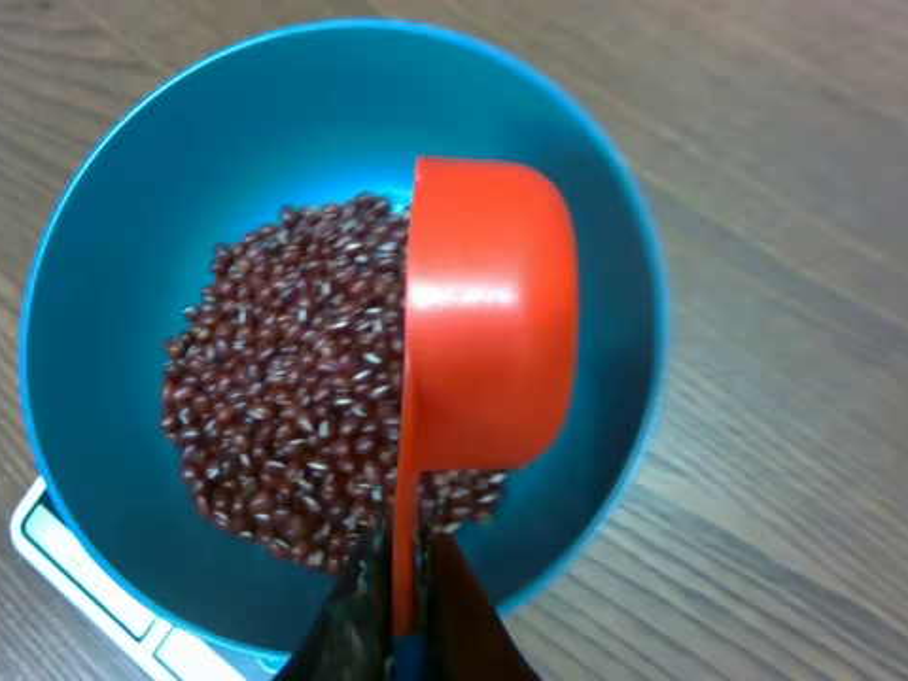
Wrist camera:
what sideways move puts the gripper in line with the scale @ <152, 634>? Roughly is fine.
Left by 10 cm.
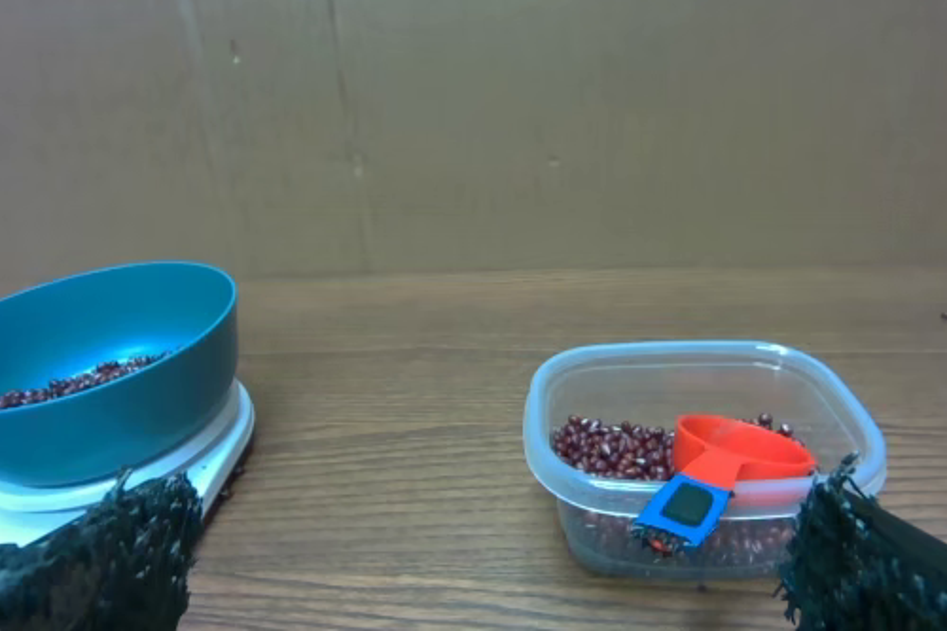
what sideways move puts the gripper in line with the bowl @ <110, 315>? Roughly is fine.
Left by 27 cm.
